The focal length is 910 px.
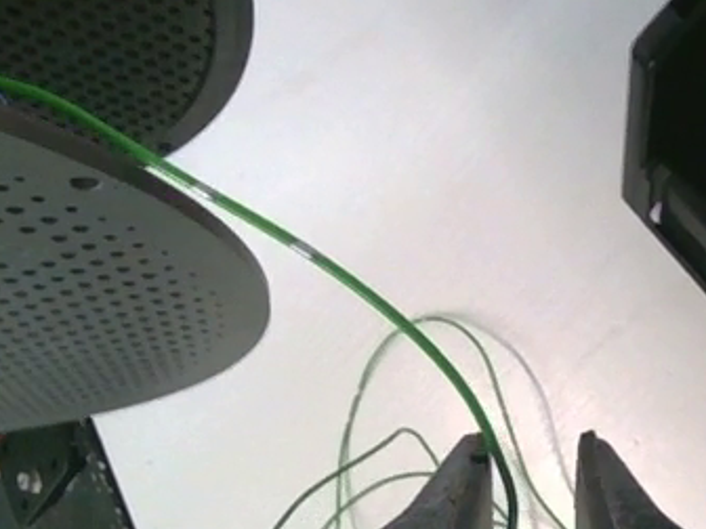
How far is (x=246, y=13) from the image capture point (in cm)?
19.4

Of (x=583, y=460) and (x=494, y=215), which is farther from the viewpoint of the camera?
(x=494, y=215)

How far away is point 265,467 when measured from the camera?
1.393 ft

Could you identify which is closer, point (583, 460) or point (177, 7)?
point (583, 460)

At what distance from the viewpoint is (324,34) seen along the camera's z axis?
1.401 ft

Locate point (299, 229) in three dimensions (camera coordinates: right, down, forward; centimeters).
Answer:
(-2.2, -1.5, 42.5)

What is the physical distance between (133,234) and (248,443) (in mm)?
313

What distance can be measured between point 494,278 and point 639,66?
13.4 cm

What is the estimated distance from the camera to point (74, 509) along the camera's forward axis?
1.742ft

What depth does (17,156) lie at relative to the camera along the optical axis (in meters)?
0.114

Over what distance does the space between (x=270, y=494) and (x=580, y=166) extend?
0.686 ft

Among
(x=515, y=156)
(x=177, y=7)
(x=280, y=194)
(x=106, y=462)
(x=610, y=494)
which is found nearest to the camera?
(x=610, y=494)

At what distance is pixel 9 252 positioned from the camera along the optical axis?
0.447ft

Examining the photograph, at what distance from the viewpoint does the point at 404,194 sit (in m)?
0.381

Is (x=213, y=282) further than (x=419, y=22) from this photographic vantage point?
No

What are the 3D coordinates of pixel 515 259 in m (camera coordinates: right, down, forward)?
(0.061, -0.002, 0.336)

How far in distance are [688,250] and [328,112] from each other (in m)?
0.210

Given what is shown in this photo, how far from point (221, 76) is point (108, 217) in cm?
8.7

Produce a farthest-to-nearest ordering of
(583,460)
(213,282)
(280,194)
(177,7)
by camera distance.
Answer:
(280,194), (177,7), (213,282), (583,460)

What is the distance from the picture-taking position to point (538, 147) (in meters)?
0.335

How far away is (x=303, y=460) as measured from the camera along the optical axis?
407mm

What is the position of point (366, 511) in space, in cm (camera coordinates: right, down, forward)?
(0.6, 10.3, 37.6)

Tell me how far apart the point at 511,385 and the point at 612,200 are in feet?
0.254
